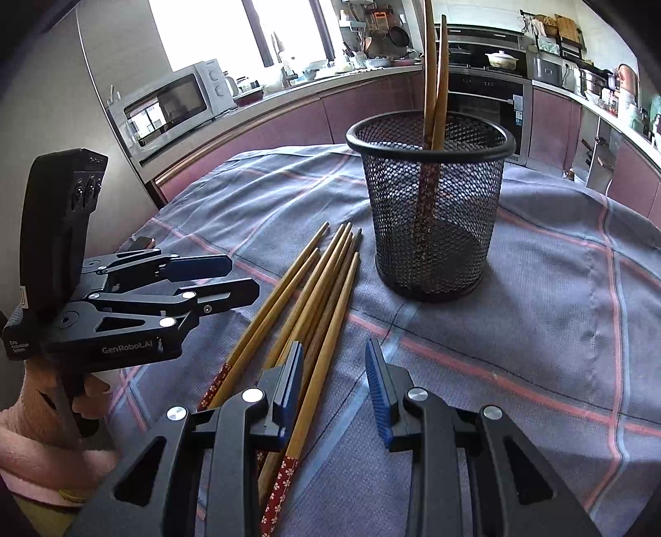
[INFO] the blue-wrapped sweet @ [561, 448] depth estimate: No blue-wrapped sweet visible.
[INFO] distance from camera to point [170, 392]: 6 in.
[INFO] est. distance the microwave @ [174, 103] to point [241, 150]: 13 in.
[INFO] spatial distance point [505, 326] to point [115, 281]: 10 in.
